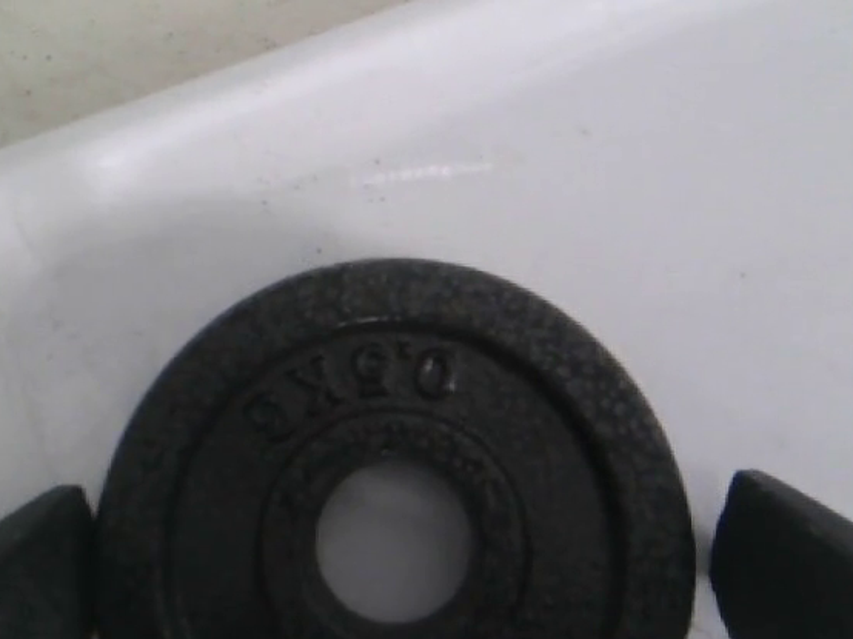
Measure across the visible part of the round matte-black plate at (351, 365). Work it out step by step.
Actual size ≈ 8.3 cm
Edge pixels: (103, 499), (684, 499)
Size in pixels = 684 - 103 = 581 px
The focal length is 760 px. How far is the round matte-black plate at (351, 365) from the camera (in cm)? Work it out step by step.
Distance from the camera = focal length × actual size / size in pixels = 760 × 8.3 / 581 = 10.9 cm
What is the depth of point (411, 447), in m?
0.111
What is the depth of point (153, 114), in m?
0.127
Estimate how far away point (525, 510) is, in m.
0.109
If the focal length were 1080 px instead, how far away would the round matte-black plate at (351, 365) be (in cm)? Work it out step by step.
Distance from the camera = focal length × actual size / size in pixels = 1080 × 8.3 / 581 = 15.4 cm
